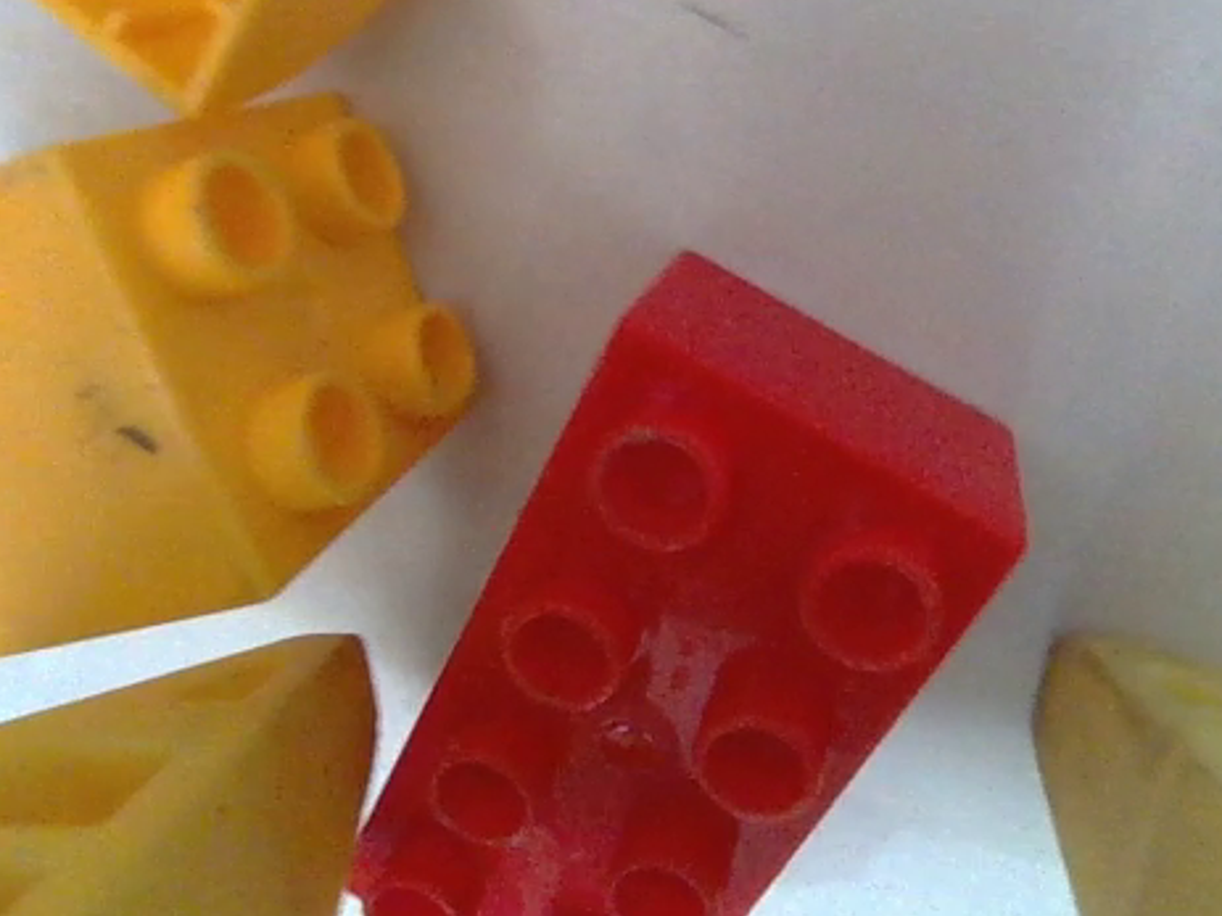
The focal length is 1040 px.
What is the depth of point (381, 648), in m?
0.108
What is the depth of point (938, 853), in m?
0.101
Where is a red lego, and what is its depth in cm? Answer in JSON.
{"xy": [708, 666], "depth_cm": 7.5}
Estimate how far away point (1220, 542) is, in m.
0.085
